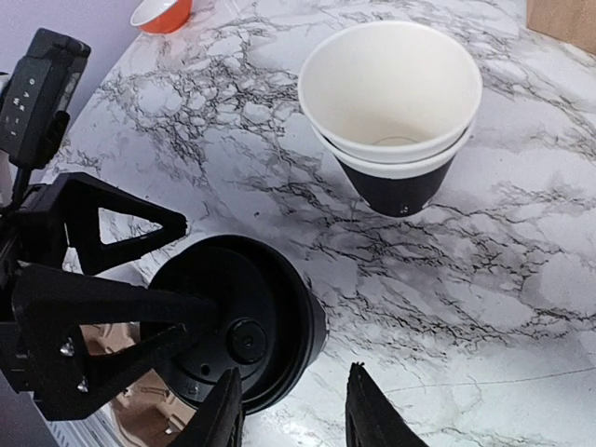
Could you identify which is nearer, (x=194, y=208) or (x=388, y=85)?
(x=388, y=85)

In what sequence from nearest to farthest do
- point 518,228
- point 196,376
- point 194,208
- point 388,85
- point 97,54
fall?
point 196,376 → point 388,85 → point 518,228 → point 194,208 → point 97,54

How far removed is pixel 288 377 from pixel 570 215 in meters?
0.246

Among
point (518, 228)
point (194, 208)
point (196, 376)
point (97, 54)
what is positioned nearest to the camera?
point (196, 376)

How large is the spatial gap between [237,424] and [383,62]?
188 millimetres

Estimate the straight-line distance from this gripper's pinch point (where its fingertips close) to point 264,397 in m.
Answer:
0.042

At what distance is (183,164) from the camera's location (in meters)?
0.335

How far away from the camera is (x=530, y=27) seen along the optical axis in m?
0.246

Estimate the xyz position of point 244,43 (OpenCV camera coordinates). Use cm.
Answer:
(-6.0, -23.2, 37.4)

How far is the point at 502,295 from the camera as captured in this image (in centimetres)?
19.5

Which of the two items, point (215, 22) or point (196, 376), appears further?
point (215, 22)

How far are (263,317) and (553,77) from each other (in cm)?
34.6

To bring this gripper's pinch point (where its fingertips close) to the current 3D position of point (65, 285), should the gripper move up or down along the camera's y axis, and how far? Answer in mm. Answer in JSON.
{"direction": "up", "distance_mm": 31}

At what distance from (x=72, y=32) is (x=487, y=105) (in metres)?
0.663

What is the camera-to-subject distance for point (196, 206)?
309 mm

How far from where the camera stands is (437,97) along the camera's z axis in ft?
0.541

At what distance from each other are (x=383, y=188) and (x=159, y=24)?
458mm

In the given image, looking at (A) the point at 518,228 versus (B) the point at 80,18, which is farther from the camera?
(B) the point at 80,18

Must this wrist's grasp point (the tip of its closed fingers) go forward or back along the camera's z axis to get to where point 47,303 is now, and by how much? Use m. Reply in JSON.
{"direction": "back", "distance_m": 0.018}

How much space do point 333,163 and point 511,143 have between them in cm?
16.0

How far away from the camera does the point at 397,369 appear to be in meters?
0.205

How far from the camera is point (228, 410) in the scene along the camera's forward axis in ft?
0.246

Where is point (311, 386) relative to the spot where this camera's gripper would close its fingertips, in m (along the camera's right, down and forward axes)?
(0.015, 0.073, 0.127)

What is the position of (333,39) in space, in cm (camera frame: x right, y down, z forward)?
(2.4, -9.8, 15.5)

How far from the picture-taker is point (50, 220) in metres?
0.119

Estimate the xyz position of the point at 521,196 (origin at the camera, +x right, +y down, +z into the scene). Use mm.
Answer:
(184, -19, 211)

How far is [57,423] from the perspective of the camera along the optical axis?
288mm
